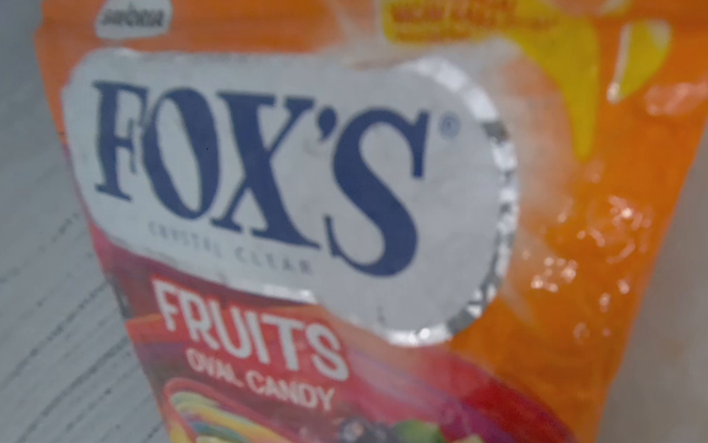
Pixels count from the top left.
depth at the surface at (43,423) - 199mm
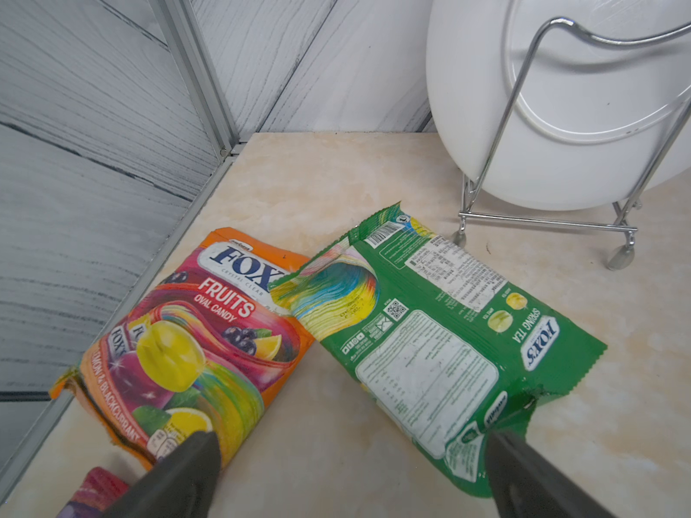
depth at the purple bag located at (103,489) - 144mm
